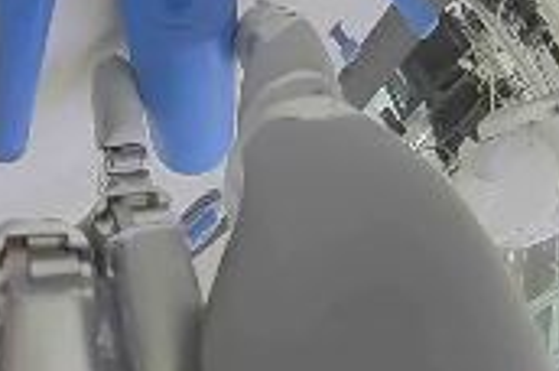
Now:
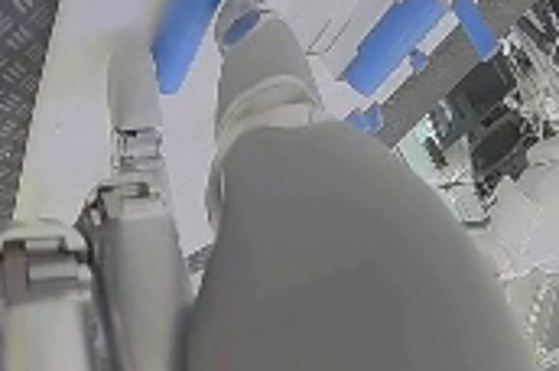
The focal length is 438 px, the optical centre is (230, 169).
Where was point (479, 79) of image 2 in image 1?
[430, 48]
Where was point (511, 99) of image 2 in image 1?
[466, 60]
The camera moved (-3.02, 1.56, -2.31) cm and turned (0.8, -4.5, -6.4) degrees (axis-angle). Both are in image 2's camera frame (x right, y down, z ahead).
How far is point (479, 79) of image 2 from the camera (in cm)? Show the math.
In image 1: (430, 48)
Lens distortion: too large to triangulate
Depth ≈ 169.5 cm
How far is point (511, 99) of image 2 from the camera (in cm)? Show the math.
In image 1: (466, 60)
Lens distortion: too large to triangulate
Depth ≈ 160.4 cm
